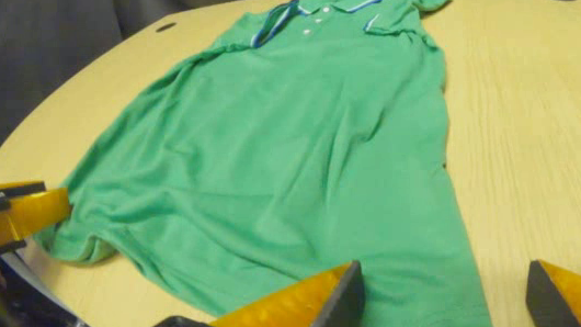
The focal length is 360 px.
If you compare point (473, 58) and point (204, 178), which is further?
point (473, 58)

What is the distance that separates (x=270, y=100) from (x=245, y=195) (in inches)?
4.78

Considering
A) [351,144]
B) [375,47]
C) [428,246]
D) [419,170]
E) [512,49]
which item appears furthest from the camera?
[375,47]

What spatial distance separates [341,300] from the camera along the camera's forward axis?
0.13m

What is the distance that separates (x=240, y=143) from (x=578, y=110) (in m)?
0.27

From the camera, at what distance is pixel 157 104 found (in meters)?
0.38

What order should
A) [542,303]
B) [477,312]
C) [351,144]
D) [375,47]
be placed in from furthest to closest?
[375,47]
[351,144]
[477,312]
[542,303]

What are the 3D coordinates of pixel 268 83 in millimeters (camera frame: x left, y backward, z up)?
(26, -351, 88)

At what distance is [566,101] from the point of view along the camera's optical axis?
0.21 meters

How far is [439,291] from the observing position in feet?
0.49

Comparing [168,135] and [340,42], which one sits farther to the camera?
[340,42]

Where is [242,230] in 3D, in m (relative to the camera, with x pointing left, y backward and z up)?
(0.032, -0.215, -0.046)

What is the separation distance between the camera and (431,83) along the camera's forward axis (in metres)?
0.28

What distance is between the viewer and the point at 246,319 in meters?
0.11

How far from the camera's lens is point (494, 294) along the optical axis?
5.40 inches

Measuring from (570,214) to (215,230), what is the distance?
210 mm

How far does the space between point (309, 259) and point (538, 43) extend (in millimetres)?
337

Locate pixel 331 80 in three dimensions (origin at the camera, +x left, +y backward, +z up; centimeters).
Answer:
(-3.7, -32.4, 8.7)

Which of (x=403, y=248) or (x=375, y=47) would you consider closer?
(x=403, y=248)

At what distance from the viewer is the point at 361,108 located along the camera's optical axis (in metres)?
0.28

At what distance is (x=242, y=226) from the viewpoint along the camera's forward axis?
0.22 m

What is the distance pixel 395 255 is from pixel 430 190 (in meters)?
0.05

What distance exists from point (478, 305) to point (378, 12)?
0.44 m
